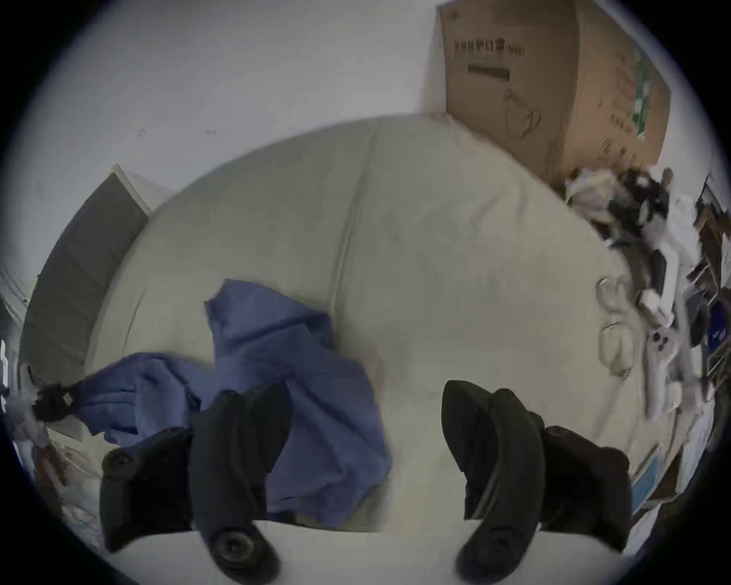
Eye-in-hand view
> Estimate the camera's range to the spot at pixel [454, 168]. I need it in metres.
approx. 0.340 m
> farther from camera: the spot at pixel [453, 294] or the spot at pixel [243, 280]?
the spot at pixel [243, 280]
> The spot at pixel [331, 195] is it farther from camera than the spot at pixel [434, 123]? Reply YES or NO.
NO
